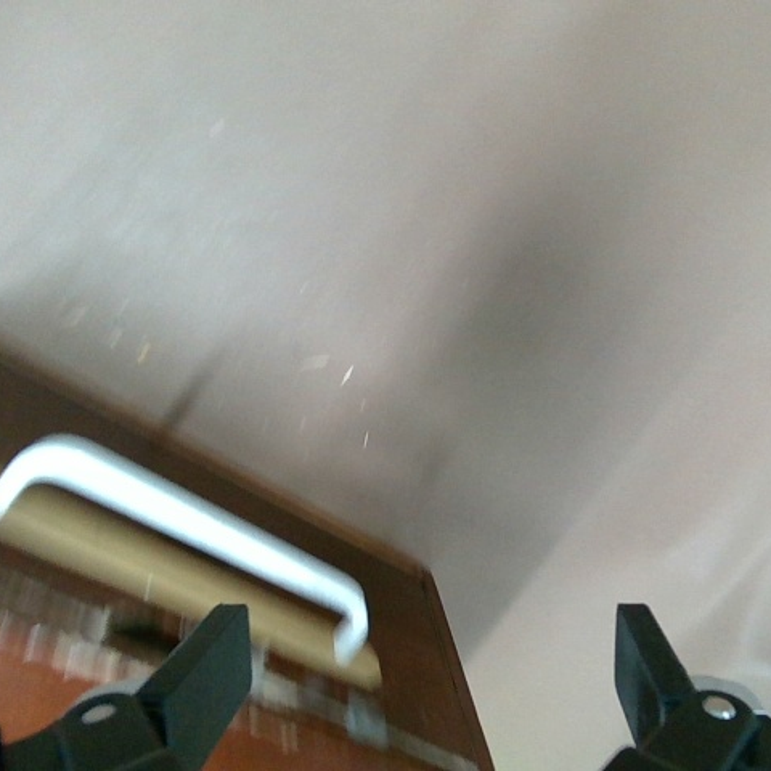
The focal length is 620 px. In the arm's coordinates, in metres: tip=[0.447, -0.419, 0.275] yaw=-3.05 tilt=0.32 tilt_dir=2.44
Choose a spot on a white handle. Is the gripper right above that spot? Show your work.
White handle: at (182, 522)
Spot straight below the gripper: (366, 361)
Offset right in the picture ~ -0.089 m
Offset up in the picture ~ -0.021 m
Picture right, in the arm's axes = (cos(yaw), sin(yaw)) = (cos(-3.05), sin(-3.05)) = (-0.996, -0.091)
Picture up, in the arm's axes = (-sin(yaw), cos(yaw)) = (0.091, -0.996)
Move = offset right * picture right + offset up * picture up = -0.089 * (-0.996, -0.091) + (-0.021) * (0.091, -0.996) = (0.087, 0.029) m
Goal = tip + move = (0.447, -0.419) + (0.087, 0.029) = (0.534, -0.390) m
Length of the move = sqrt(0.087**2 + 0.029**2) = 0.092 m
Lined up (within 0.02 m)? 0.092 >= 0.02, so no
